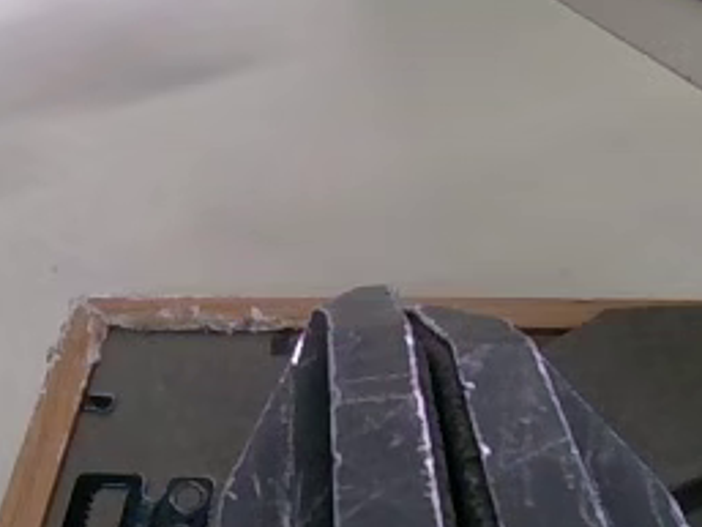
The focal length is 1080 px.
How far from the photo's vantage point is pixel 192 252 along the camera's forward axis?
26.7cm

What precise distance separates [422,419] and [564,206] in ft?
0.695

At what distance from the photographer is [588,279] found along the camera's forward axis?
0.255 m

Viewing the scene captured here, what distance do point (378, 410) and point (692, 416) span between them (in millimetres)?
138

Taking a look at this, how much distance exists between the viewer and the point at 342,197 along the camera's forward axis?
0.927 feet

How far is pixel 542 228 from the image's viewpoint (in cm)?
27.1

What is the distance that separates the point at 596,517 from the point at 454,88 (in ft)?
0.864

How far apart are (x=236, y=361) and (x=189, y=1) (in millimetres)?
188

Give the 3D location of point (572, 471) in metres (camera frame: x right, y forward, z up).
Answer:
(0.014, 0.070, -0.014)

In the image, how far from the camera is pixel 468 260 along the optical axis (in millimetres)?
261

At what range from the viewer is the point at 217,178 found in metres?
0.291

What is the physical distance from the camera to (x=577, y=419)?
76 mm

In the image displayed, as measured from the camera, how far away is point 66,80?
33.1 cm

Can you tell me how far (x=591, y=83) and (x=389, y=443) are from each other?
267 mm

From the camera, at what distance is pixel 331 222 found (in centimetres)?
27.4

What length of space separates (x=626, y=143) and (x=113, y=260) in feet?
0.463

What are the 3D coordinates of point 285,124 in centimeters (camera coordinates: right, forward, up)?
(-1.9, 31.0, 4.0)

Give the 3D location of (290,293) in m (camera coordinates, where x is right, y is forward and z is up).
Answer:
(-0.014, 0.253, -0.007)
